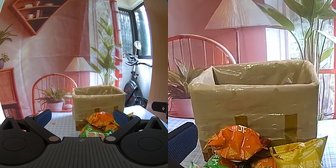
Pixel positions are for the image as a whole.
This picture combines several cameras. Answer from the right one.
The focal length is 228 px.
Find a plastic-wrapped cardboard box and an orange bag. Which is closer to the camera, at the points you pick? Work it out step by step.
Plastic-wrapped cardboard box: pixel (255, 101), depth ≈ 48.8 cm
Orange bag: pixel (237, 140), depth ≈ 42.3 cm
Depths: 42.3 < 48.8
Answer: orange bag
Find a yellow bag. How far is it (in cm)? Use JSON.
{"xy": [300, 166], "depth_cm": 37.7}
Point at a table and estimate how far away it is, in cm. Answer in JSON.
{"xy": [334, 158], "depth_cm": 54.5}
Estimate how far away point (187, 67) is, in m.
0.828
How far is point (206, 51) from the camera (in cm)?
82.4
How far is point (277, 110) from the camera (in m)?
0.493
